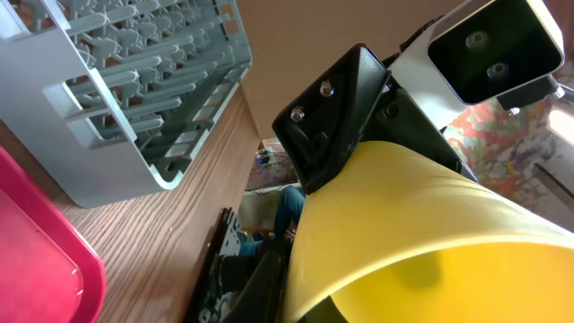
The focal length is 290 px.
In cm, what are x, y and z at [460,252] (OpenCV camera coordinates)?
(6.6, 3.4, 11.0)

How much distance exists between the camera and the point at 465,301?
0.352ft

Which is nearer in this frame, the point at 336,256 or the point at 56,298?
the point at 336,256

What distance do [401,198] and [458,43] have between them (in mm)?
105

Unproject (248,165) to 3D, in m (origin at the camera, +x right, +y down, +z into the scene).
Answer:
(-0.107, 0.008, 0.802)

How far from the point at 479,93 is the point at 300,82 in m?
0.682

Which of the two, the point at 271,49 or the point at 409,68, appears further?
the point at 271,49

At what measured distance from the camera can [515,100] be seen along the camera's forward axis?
0.145 m

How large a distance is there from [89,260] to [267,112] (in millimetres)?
641

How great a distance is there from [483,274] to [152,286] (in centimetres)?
39.3

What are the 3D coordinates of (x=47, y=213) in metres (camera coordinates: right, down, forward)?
(-0.213, 0.045, 0.254)

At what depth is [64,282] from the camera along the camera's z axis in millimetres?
270

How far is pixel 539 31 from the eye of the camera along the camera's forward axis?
125 millimetres

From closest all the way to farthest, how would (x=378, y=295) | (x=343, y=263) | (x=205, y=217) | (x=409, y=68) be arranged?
(x=343, y=263) → (x=378, y=295) → (x=409, y=68) → (x=205, y=217)

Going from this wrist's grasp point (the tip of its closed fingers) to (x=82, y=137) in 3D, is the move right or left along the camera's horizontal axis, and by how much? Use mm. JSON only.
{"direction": "left", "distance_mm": 177}

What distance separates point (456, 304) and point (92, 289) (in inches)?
12.73

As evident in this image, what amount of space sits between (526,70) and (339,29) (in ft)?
2.137

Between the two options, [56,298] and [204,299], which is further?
[204,299]

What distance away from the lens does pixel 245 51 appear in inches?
25.65

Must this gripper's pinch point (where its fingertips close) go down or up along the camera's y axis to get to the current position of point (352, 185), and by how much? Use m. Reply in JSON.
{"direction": "up", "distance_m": 0.027}

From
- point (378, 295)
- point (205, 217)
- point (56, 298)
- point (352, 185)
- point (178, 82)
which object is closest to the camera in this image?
point (352, 185)

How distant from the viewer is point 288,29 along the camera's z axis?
2.390ft

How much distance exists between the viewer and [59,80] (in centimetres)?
21.8

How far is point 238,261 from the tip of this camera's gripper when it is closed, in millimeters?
441

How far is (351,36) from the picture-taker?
0.723 meters

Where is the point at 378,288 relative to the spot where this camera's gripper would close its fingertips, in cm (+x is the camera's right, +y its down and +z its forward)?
(3.9, 1.9, 2.6)

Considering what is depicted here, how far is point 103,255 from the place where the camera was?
319mm
